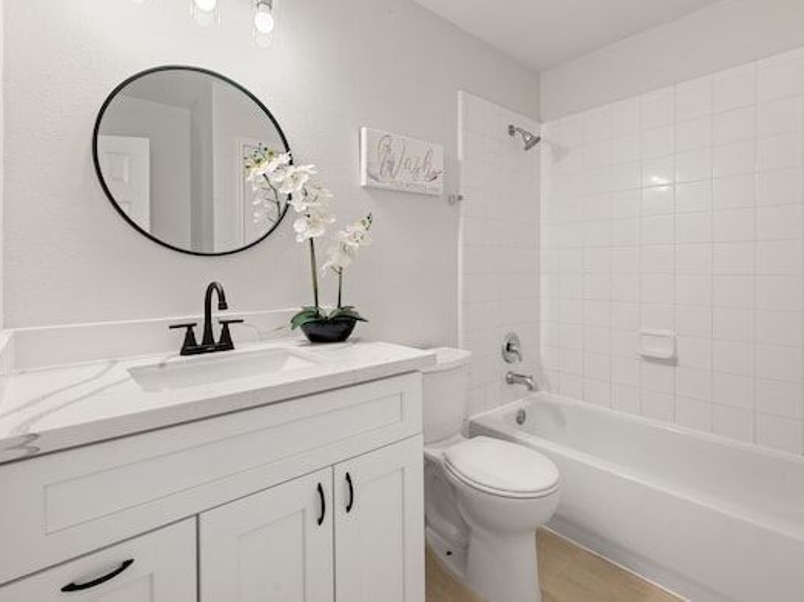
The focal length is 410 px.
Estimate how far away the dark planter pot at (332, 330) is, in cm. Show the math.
Edges: (299, 328), (357, 323)
Real size ~ 19.7 cm
Size in pixels = sqrt((357 - 299)**2 + (328 - 323)**2) = 58 px
Distance from the camera = focal length * real size / size in pixels = 410 * 19.7 / 58 = 139.3 cm
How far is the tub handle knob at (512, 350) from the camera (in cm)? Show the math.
Edges: (509, 332), (514, 364)
Real size ~ 18.4 cm
Size in pixels = sqrt((514 - 509)**2 + (364 - 332)**2) = 32 px
Distance from the camera = focal length * real size / size in pixels = 410 * 18.4 / 32 = 235.7 cm
